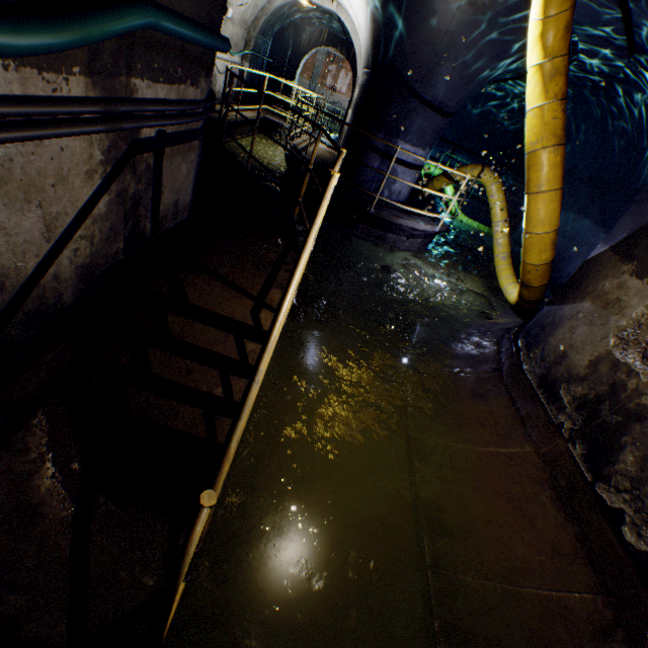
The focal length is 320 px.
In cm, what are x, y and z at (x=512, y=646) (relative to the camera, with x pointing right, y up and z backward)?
(130, -222, -223)

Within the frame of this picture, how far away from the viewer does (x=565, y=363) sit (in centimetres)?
370

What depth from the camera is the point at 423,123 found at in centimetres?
724

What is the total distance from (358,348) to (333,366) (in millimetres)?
629

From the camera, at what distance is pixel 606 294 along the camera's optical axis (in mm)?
3494

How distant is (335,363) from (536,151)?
368 centimetres

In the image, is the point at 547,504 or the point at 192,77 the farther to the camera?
the point at 547,504

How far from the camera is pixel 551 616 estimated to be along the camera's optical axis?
2.38 meters

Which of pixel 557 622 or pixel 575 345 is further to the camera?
pixel 575 345

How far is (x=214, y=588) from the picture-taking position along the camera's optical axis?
2062 mm

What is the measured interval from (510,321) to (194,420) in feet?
20.4

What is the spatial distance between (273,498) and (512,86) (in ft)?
46.2

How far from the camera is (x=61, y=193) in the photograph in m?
1.86

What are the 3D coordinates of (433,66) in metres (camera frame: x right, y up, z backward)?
(2.17, 5.10, -6.41)

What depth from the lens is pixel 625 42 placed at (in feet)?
16.4

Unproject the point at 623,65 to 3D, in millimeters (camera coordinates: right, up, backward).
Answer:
(5349, 4625, -5793)

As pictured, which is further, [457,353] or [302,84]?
[302,84]

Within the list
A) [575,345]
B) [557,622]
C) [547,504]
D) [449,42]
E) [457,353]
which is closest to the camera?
[557,622]

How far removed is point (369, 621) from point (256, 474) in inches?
49.9

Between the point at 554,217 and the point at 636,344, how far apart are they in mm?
2016

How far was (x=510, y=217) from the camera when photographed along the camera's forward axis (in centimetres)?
1470

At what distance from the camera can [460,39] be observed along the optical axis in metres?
5.94

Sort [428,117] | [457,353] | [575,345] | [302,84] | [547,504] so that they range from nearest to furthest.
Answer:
1. [547,504]
2. [575,345]
3. [457,353]
4. [428,117]
5. [302,84]
